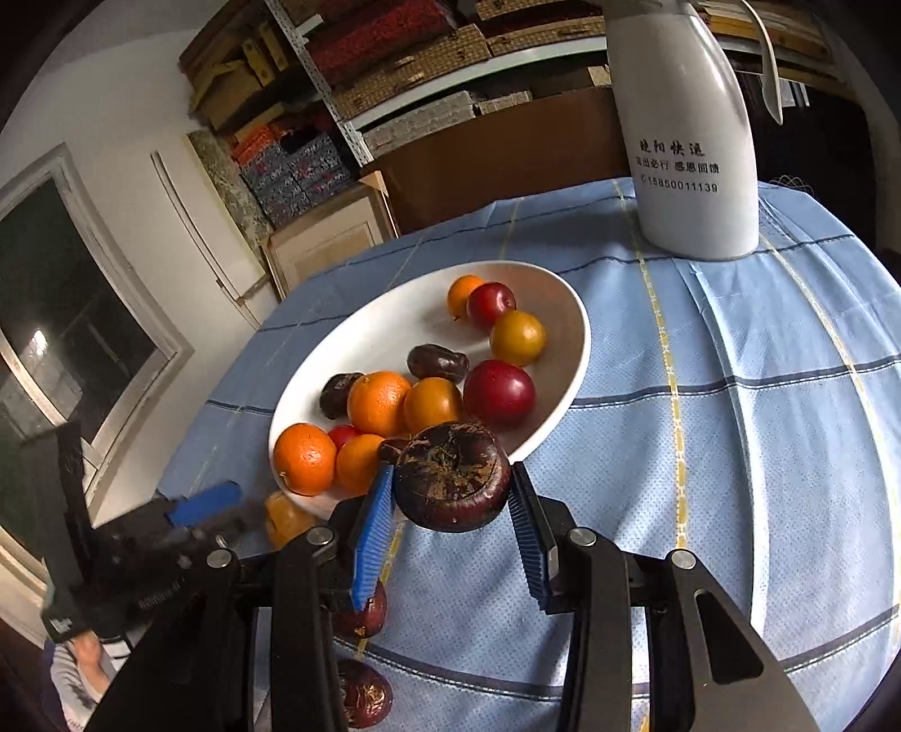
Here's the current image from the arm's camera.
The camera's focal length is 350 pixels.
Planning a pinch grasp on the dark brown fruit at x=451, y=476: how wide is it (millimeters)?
38 millimeters
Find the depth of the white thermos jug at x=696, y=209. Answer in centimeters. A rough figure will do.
22 centimeters
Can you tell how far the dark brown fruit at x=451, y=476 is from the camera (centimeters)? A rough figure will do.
11 centimeters
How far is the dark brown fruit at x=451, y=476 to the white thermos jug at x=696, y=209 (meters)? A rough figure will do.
0.30 meters
